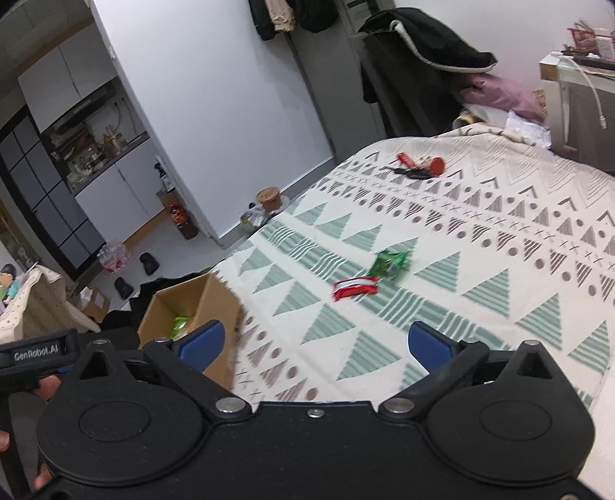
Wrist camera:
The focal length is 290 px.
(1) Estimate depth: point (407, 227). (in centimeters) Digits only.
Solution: 48.2
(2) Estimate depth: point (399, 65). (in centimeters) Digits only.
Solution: 61.9
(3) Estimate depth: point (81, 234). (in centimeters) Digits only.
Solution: 230.5
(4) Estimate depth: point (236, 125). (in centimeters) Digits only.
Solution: 140.4
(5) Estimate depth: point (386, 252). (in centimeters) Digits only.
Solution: 45.4
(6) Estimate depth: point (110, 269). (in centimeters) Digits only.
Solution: 199.6
